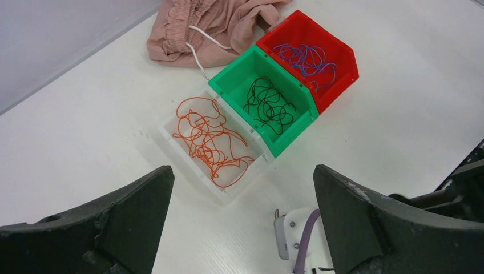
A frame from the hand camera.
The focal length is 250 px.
Query: Sideways move to line up with the green bin at (297, 128), please.
Result: Right by 3.9 inches
Query: Sideways move to line up with the red bin at (337, 51), please.
Result: Right by 7.1 inches
Query: How far ahead of your fingertips is the green bin at (297, 128), counting only the way the gripper faces?
Result: Roughly 8.7 inches
